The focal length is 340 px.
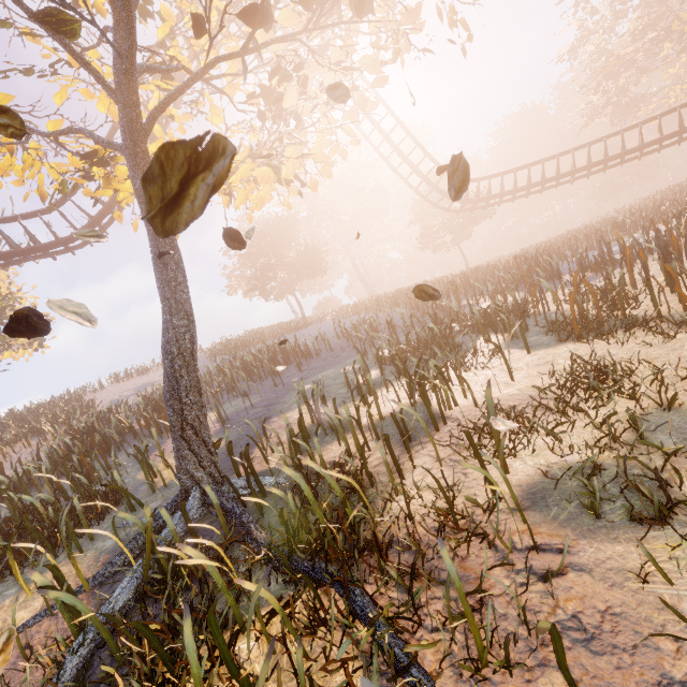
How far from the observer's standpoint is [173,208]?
2.85 ft

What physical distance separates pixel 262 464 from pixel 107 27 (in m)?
7.69

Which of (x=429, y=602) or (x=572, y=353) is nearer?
(x=429, y=602)

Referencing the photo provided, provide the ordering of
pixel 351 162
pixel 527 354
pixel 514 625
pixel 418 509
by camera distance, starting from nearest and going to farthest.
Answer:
pixel 514 625
pixel 418 509
pixel 527 354
pixel 351 162

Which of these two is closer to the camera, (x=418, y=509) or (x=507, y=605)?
(x=507, y=605)

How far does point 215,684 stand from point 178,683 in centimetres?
40

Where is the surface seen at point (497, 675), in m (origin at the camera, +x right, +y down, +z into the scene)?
(0.95, 2.05, 2.12)

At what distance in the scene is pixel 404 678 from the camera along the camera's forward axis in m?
2.27

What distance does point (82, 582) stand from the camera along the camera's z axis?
179 inches

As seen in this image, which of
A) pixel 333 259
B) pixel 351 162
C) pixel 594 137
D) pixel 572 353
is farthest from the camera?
pixel 594 137

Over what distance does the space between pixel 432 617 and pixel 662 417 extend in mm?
3513

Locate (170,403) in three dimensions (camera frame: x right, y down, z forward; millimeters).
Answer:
(-2516, 864, 4984)

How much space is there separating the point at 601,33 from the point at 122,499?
170ft

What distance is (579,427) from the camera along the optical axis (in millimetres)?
4293

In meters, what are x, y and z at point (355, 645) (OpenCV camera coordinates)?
(0.09, 2.14, 2.43)

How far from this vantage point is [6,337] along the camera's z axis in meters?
19.6

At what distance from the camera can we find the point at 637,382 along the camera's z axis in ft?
15.9

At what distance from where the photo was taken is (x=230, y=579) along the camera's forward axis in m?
3.50

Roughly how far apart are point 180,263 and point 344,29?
215 inches

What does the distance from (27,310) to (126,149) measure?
397cm

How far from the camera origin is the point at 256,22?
14.8 ft

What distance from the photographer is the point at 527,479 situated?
371 centimetres

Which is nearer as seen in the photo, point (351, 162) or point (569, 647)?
point (569, 647)
